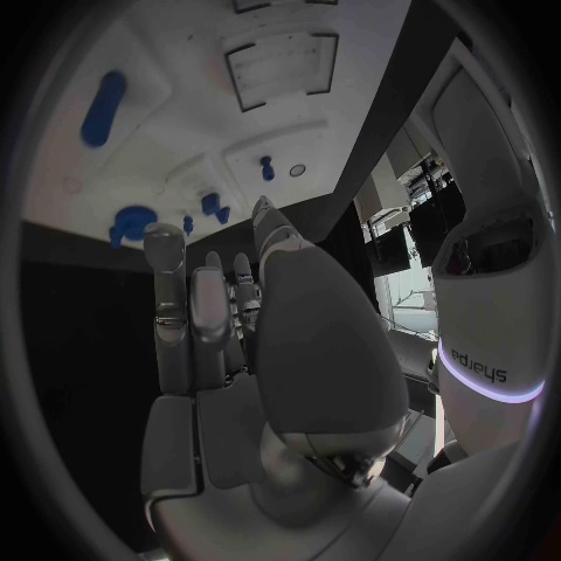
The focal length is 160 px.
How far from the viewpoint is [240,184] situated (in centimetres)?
18.2

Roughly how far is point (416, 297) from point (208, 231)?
4117mm

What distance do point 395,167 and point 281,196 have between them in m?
1.047

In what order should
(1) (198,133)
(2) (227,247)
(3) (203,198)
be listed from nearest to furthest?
(1) (198,133)
(3) (203,198)
(2) (227,247)

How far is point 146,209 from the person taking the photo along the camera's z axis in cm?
14.7

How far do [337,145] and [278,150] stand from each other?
80 millimetres

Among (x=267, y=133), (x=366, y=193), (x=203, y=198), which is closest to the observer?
(x=267, y=133)

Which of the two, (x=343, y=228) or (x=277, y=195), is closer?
(x=277, y=195)

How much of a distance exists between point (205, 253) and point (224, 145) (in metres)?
0.287

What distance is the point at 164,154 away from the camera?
102 millimetres

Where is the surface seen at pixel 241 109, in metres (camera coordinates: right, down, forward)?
(-0.025, -0.094, 0.083)

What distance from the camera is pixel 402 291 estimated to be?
3.098 m

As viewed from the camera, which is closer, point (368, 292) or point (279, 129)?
point (279, 129)

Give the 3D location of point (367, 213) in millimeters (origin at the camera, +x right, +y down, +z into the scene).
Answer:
(918, -541, 1390)

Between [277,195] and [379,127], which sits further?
[277,195]

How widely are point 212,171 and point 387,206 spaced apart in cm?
161.4

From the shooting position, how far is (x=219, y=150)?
0.414ft

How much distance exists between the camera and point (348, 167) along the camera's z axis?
0.727ft

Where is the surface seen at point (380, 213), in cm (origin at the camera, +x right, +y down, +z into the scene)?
(103.1, -53.2, 131.9)

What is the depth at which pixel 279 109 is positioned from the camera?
0.105 metres

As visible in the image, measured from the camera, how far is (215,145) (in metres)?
0.120

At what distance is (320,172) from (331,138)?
0.198 ft

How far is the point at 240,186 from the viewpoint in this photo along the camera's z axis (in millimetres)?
187
